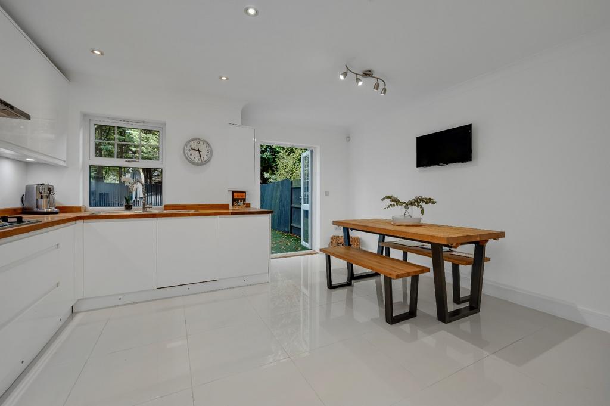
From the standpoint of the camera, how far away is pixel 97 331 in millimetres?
2150

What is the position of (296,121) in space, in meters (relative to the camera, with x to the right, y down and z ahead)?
(-0.16, -1.50, 4.82)

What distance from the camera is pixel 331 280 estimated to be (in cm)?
330

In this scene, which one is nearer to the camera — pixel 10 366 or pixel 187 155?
pixel 10 366

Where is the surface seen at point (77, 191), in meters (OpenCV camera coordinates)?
(-2.59, -0.14, 3.00)

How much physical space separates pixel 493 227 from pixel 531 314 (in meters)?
0.93

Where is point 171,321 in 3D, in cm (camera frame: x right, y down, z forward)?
(-118, 105, 234)

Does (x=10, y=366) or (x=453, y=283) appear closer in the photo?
(x=10, y=366)

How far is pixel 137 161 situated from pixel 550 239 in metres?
4.70

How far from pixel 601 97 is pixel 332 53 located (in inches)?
93.7

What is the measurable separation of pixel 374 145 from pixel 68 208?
447cm

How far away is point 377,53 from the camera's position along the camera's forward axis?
264 cm

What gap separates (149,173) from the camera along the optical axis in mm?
3480

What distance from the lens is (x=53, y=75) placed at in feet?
8.50

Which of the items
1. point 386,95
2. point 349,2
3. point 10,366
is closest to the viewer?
point 10,366

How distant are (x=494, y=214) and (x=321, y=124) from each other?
320cm

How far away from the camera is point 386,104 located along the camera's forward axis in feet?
13.3

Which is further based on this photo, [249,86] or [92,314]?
[249,86]

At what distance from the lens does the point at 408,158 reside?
4113 millimetres

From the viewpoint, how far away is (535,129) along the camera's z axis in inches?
105

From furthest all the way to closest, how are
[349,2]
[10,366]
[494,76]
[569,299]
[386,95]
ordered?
[386,95] > [494,76] > [569,299] > [349,2] > [10,366]

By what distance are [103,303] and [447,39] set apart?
4.13 meters

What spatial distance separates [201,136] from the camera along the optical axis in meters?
3.56
